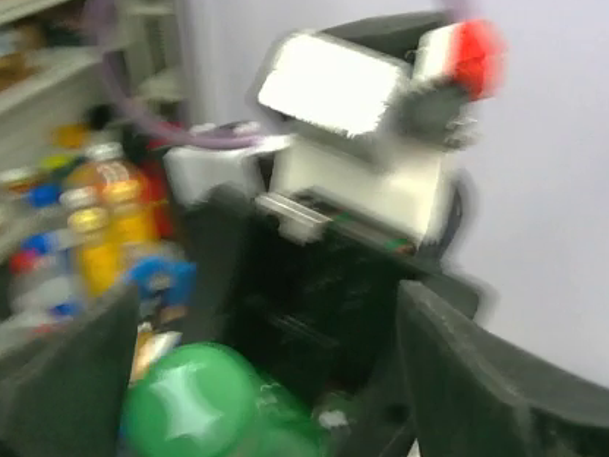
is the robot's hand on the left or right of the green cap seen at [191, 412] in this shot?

right

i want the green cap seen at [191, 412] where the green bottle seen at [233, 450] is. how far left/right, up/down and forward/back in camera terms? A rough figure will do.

right by 1 centimetre, down by 1 centimetre, forward by 0 centimetres

